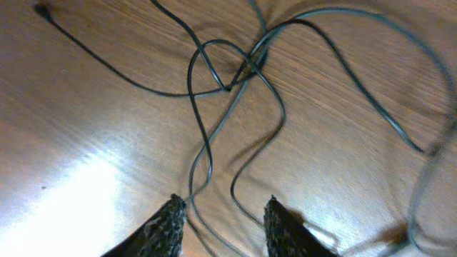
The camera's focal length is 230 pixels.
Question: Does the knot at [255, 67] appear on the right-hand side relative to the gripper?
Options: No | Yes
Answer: Yes

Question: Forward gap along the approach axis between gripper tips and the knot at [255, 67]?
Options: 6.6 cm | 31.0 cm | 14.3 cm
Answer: 14.3 cm

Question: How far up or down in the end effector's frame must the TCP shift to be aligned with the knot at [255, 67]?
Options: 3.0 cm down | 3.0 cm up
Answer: 3.0 cm up

